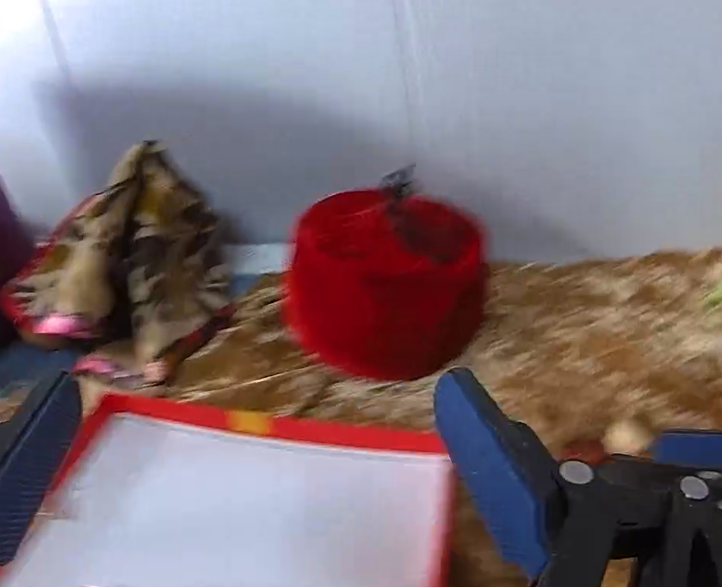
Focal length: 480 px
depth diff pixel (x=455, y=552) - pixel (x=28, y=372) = -13.9 cm.
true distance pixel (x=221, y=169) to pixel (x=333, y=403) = 27.3 cm.
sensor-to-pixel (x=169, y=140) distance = 45.9 cm.
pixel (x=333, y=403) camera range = 35.0 cm.
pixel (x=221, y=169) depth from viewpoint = 46.9 cm.
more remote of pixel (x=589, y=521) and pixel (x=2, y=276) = Pixel (x=2, y=276).
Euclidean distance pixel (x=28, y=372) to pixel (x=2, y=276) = 10.7 cm.
